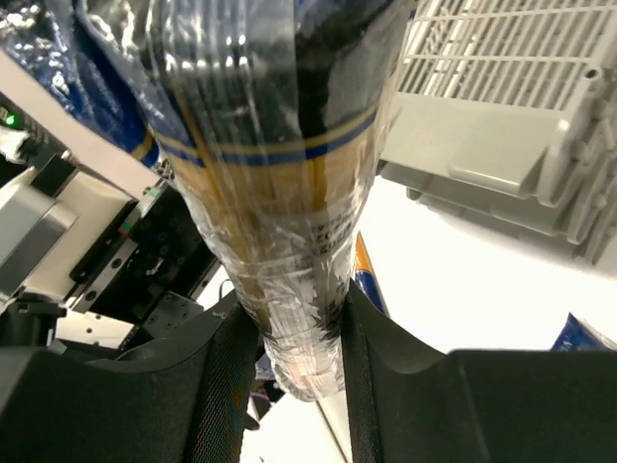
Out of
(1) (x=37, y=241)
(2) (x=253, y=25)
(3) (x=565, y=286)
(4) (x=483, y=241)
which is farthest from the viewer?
(4) (x=483, y=241)

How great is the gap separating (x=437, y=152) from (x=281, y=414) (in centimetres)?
51.1

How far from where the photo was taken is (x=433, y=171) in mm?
316

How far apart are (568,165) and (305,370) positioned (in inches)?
8.99

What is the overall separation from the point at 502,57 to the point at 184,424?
0.351 meters

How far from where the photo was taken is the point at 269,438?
644 mm

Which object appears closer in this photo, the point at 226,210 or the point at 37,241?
the point at 226,210

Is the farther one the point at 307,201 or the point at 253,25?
the point at 307,201

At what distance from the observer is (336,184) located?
6.8cm

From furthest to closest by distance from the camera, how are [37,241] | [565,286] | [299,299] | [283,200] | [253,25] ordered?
[565,286], [37,241], [299,299], [283,200], [253,25]

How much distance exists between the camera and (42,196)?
15.1cm

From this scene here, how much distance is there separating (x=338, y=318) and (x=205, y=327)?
0.047 m

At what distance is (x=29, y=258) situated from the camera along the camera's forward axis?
0.157 metres

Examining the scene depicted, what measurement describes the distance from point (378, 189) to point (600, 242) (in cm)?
31.6

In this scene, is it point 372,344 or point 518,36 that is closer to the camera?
point 372,344

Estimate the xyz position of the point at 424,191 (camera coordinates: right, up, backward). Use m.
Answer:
(0.130, 0.045, -0.435)

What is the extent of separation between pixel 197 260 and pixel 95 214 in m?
0.075

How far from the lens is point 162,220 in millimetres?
221

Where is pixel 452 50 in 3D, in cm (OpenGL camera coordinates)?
(13.1, 16.5, -34.9)

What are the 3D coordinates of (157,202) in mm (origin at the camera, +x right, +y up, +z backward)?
(-83, 16, -215)

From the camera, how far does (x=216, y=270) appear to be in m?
0.271

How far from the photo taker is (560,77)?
27.3 cm

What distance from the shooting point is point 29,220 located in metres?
0.148
